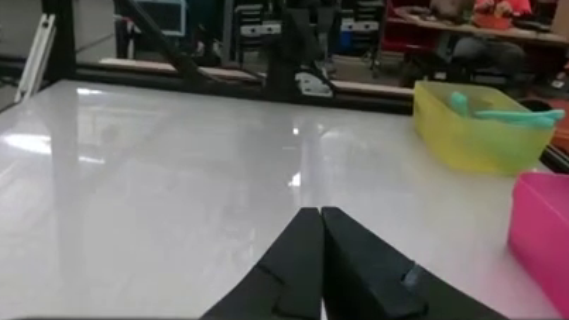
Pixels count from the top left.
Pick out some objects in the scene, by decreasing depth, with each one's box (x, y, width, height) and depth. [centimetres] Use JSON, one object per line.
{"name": "red storage bin", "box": [381, 21, 58, 31], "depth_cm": 386.9}
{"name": "teal plastic utensil", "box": [449, 92, 21, 25], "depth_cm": 55.3}
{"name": "yellow plastic bin", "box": [414, 82, 139, 93], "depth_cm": 54.6}

